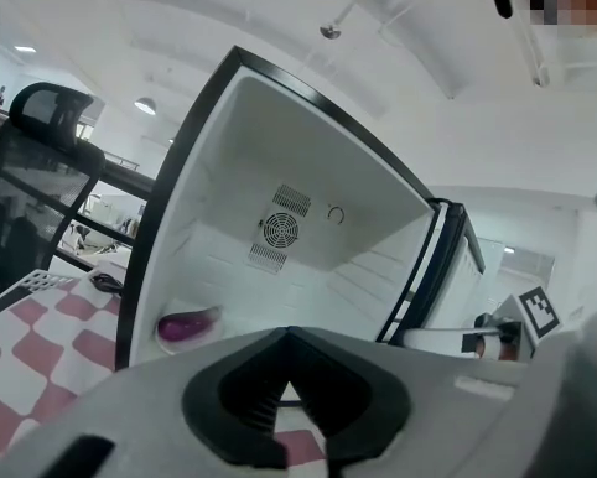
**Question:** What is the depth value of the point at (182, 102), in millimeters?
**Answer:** The z-distance from the camera to the point at (182, 102) is 3008 mm.

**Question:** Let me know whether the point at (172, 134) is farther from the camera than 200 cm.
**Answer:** yep

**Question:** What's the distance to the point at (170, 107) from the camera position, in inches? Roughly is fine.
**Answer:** From the viewpoint of this photo, the point at (170, 107) is 116 in away.

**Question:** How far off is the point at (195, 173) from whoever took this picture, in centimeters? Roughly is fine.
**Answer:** The point at (195, 173) sits 19 cm from the camera.

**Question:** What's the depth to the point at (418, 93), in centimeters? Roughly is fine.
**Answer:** Seen from the camera, the point at (418, 93) lies at a depth of 210 cm.

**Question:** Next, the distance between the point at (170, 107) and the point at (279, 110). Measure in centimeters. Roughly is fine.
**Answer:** The estimated distance from the point at (279, 110) to the point at (170, 107) is 465 cm.

